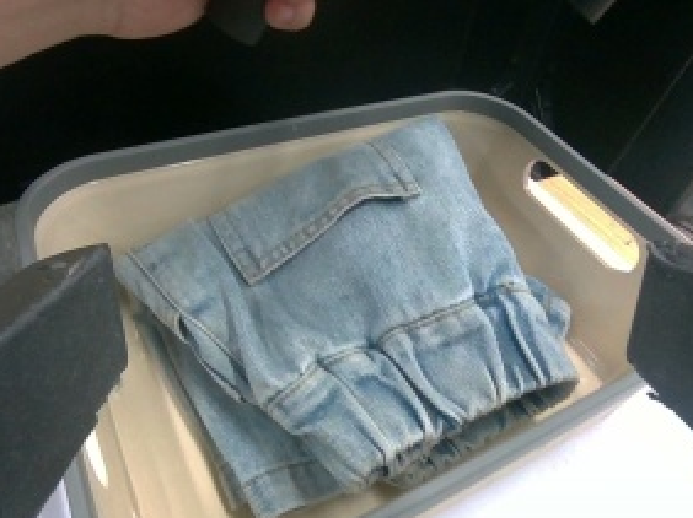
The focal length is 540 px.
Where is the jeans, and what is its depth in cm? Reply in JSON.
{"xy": [347, 303], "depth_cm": 23.5}
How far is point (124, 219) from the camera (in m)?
0.260
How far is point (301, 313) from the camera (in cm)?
23.4
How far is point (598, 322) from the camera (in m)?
0.292
